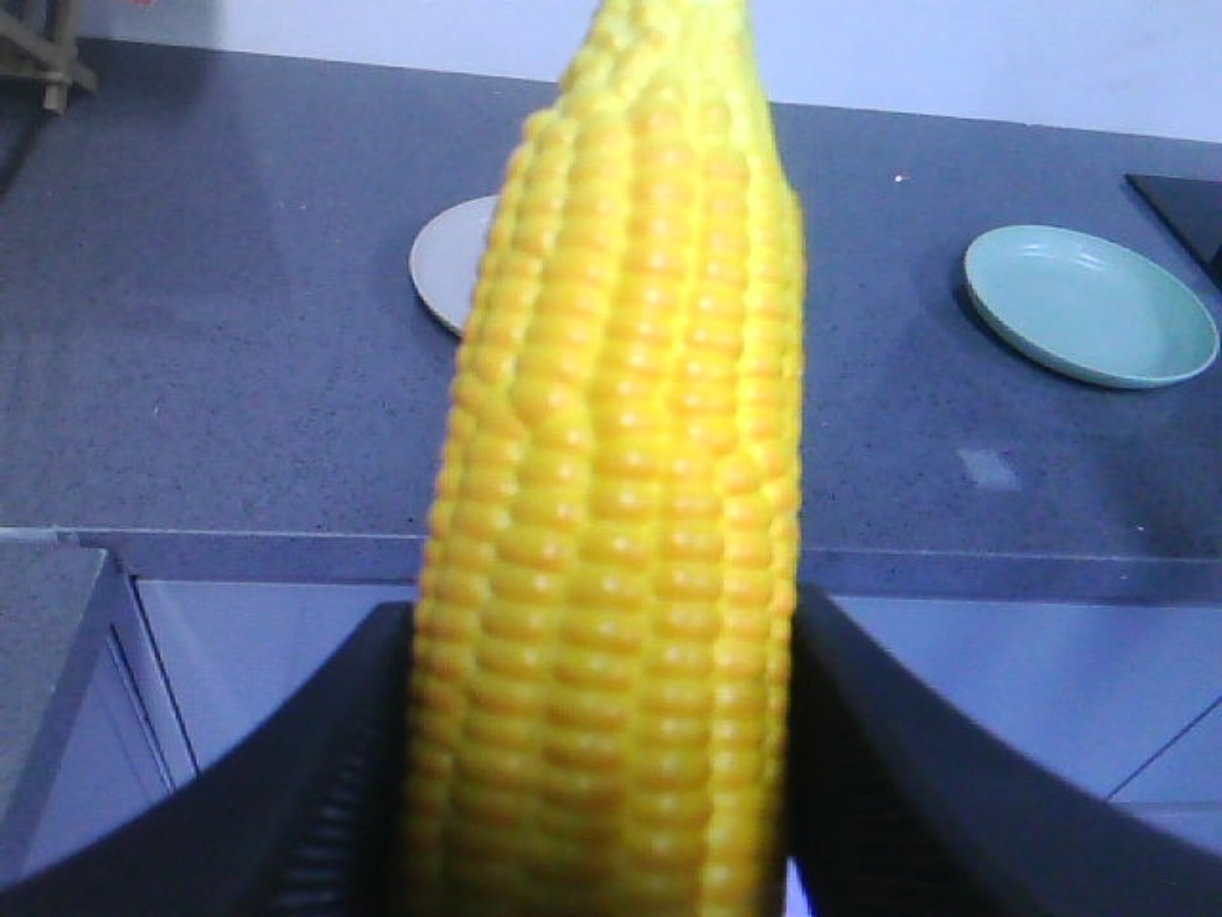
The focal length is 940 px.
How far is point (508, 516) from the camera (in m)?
0.096
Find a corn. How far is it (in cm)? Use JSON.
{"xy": [600, 673], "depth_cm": 9.0}
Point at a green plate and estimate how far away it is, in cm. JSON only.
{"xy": [1075, 300], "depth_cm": 80.5}
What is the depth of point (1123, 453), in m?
0.689
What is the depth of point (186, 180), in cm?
77.5
